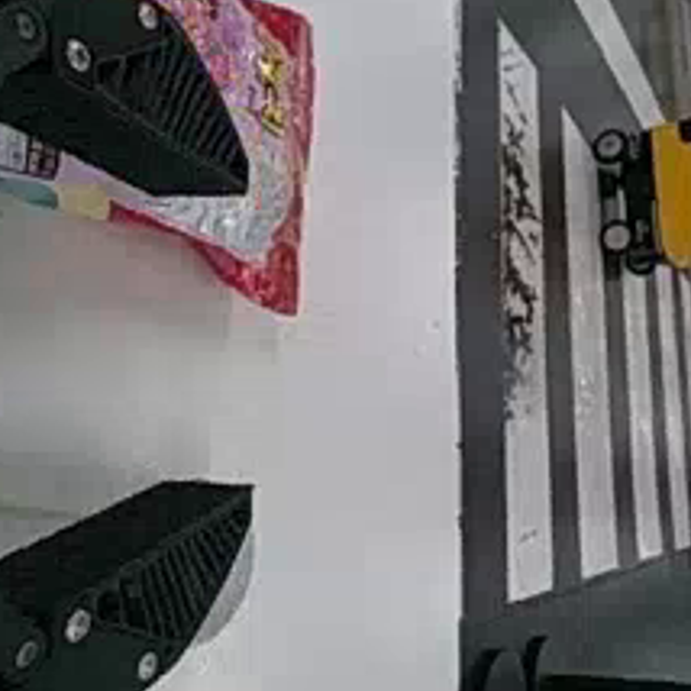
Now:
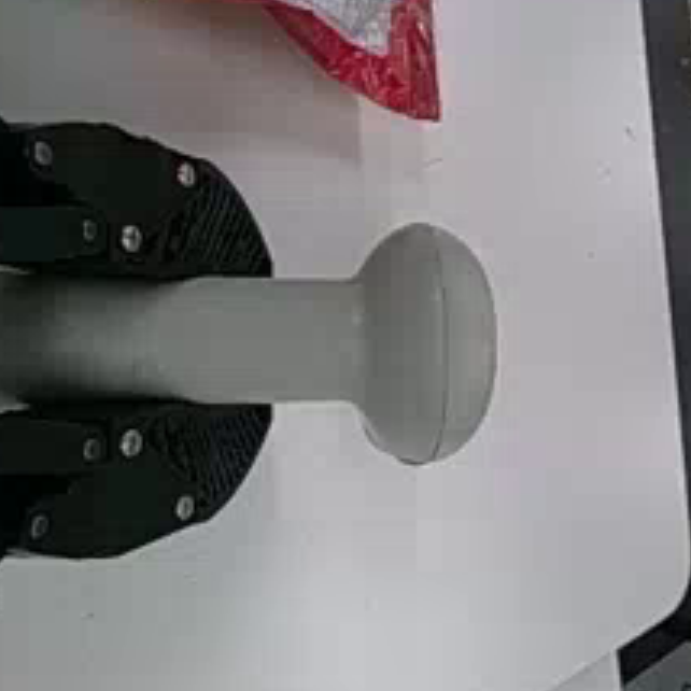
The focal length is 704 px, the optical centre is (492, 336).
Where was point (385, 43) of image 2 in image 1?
[265, 259]
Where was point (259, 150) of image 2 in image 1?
[151, 328]
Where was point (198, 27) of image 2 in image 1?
[120, 233]
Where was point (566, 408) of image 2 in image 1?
[367, 550]
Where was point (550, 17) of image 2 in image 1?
[386, 232]
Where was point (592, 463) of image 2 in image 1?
[384, 599]
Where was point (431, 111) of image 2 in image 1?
[290, 307]
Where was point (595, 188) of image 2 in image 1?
[407, 367]
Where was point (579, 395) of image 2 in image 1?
[378, 539]
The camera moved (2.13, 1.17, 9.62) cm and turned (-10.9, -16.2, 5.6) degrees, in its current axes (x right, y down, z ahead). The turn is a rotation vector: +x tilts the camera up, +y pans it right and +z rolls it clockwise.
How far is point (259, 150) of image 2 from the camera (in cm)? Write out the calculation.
In image 1: (151, 328)
Lens distortion: small
With the camera's turn undone = (151, 328) rotated by (10.9, 16.2, -5.6) degrees = (364, 220)
Parallax in x = 364 - 259 = 105 px
Pixels from centre = 364 - 492 = -128 px
Depth = (focal length * move right - pixels from centre * move ahead) / parallax = (704 * 2.13 - (-128) * 9.62) / 105 = (1499.52 - (-1231.36)) / 105 = 2730.88 / 105 = 26.0 cm
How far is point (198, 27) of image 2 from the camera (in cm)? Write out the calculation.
In image 1: (120, 233)
Lens distortion: small
With the camera's turn undone = (120, 233) rotated by (10.9, 16.2, -5.6) degrees = (324, 134)
Parallax in x = 324 - 198 = 126 px
Pixels from centre = 324 - 492 = -168 px
Depth = (focal length * move right - pixels from centre * move ahead) / parallax = (704 * 2.13 - (-168) * 9.62) / 126 = (1499.52 - (-1616.16)) / 126 = 3115.68 / 126 = 24.7 cm
